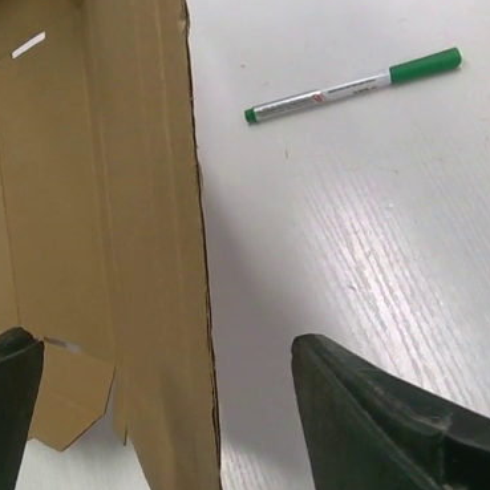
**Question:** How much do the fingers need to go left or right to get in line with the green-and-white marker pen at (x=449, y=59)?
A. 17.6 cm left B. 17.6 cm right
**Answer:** B

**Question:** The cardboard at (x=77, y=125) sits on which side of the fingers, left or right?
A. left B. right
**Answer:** A

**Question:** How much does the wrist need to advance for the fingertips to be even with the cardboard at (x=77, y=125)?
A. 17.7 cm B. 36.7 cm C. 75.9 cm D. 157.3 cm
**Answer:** A

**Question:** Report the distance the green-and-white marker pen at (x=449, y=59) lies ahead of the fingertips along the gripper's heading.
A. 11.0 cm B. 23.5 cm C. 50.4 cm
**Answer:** B

